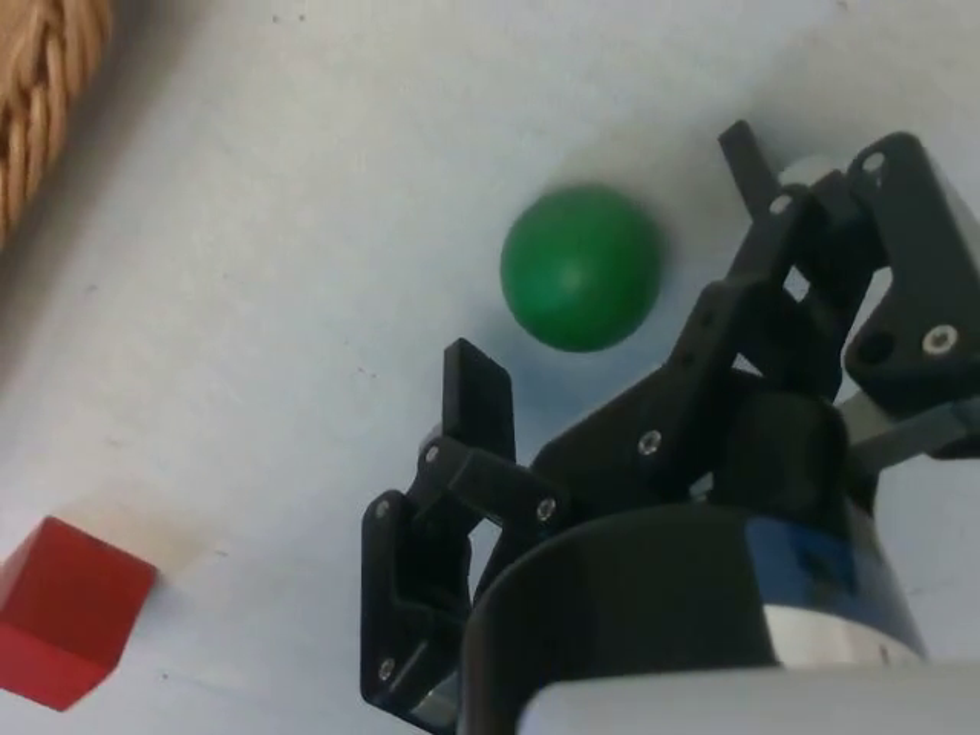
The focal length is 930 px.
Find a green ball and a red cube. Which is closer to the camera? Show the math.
Green ball: at (579, 261), depth ≈ 23.2 cm
Red cube: at (72, 590), depth ≈ 36.5 cm
Comparison: 23.2 < 36.5
Answer: green ball
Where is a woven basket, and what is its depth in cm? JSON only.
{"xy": [52, 39], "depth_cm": 17.3}
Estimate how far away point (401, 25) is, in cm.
23.1
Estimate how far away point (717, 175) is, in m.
0.25
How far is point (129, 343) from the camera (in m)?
0.31
